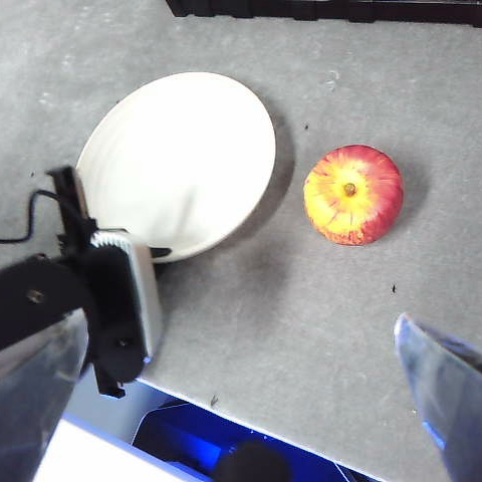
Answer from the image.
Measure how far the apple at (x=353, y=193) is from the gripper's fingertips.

about 8.0in

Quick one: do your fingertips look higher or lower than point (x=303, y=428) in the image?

higher

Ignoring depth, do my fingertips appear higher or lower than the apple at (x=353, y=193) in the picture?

lower

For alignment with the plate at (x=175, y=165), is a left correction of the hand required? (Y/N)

Y

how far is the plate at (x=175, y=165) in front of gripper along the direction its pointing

about 12.7in

